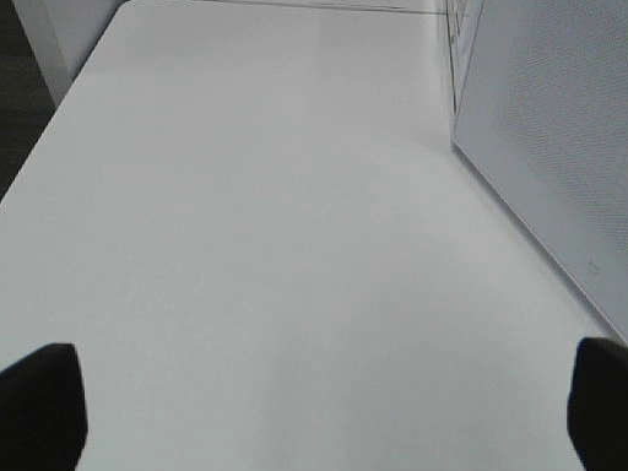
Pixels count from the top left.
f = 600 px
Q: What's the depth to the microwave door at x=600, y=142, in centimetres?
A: approximately 34.9 cm
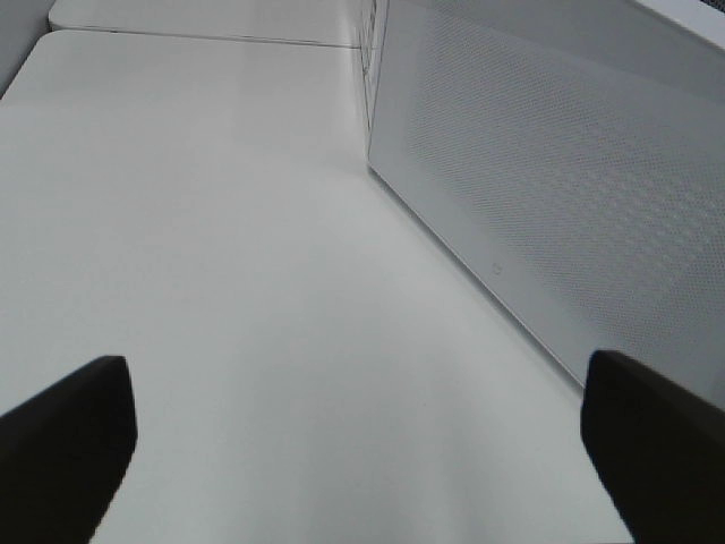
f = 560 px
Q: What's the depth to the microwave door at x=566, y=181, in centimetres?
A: approximately 31.3 cm
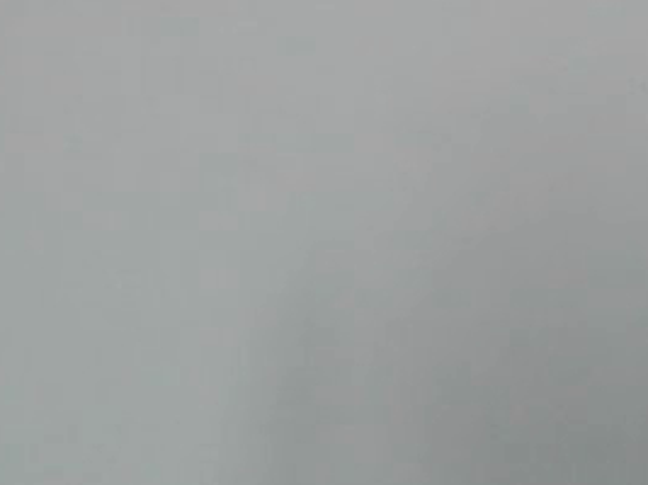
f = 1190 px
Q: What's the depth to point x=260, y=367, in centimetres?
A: approximately 39.0 cm
